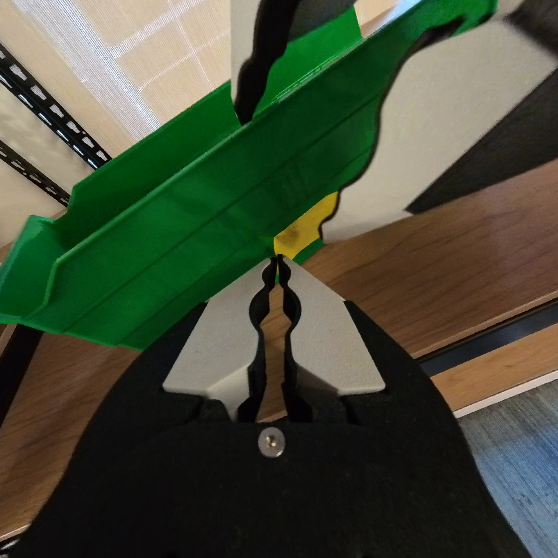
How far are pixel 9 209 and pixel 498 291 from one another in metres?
0.84

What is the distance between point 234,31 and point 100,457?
0.14 metres

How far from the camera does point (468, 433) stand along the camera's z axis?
928 mm

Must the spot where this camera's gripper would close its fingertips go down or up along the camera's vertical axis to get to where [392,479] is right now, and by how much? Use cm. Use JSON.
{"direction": "down", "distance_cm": 5.3}

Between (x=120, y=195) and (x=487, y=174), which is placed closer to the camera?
(x=487, y=174)

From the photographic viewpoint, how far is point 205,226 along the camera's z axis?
115 mm

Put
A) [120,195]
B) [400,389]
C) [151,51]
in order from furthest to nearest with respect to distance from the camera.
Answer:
[151,51]
[120,195]
[400,389]

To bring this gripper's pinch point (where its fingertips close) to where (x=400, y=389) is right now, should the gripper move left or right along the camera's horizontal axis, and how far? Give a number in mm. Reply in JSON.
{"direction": "right", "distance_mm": 34}

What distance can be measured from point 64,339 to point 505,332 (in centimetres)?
36.5

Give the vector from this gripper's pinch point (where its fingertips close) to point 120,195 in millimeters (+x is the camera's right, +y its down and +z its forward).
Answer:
(-116, -47, 20)

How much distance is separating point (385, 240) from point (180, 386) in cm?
15.3

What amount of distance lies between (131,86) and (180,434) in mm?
626

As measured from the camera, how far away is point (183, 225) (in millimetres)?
108

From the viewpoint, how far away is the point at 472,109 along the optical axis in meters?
0.05

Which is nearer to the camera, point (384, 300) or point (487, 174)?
point (487, 174)

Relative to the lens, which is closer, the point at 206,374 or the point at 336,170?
the point at 206,374

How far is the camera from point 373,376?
0.221 ft

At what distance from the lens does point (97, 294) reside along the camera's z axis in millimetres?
105

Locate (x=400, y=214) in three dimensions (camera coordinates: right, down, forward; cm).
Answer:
(4.0, -2.1, 7.7)

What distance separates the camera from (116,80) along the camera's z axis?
44.0cm

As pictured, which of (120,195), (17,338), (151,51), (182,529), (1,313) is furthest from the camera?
(151,51)

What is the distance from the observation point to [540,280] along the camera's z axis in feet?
0.38

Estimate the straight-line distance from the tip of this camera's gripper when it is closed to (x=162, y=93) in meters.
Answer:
0.53

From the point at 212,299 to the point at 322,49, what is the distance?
0.25 m

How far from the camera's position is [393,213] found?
7.9cm

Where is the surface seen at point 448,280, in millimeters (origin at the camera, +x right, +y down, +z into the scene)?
(96, 1, 133)

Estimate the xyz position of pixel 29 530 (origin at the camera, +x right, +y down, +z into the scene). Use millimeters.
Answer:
(-45, 46, 42)
